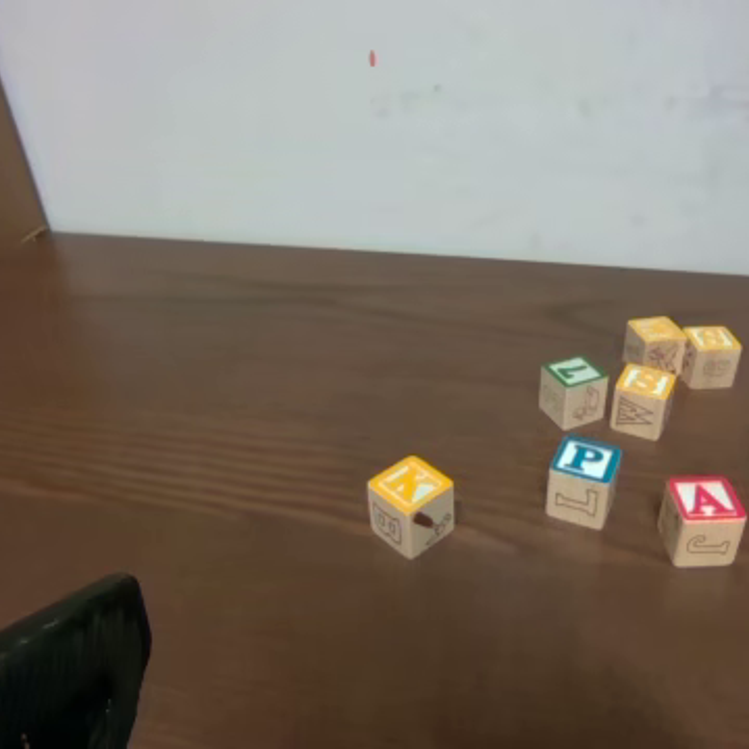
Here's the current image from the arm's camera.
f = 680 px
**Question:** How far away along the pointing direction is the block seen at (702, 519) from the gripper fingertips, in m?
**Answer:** 0.171

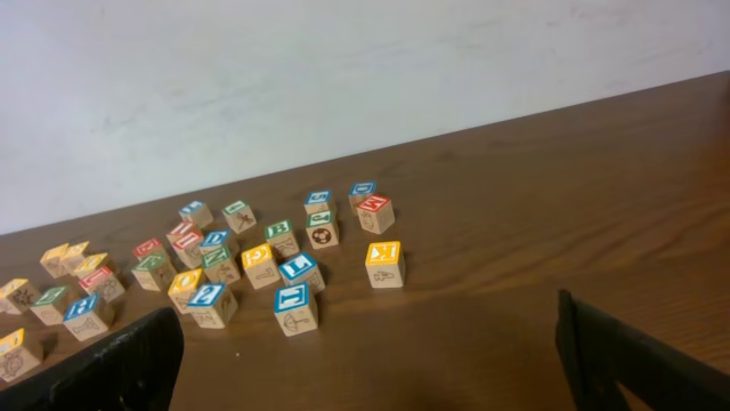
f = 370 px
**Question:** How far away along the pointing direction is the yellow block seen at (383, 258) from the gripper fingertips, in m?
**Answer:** 0.209

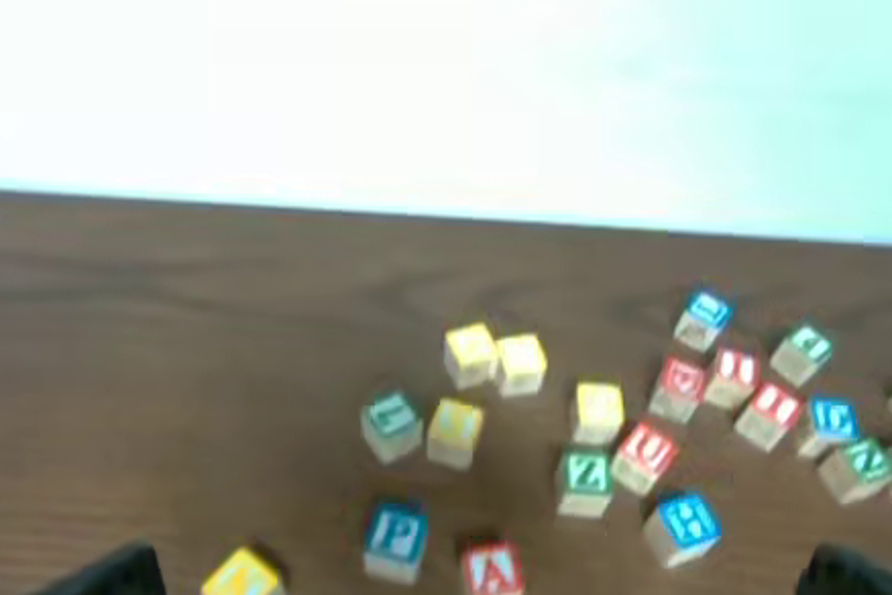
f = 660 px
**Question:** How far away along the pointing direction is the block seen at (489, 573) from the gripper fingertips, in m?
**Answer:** 0.206

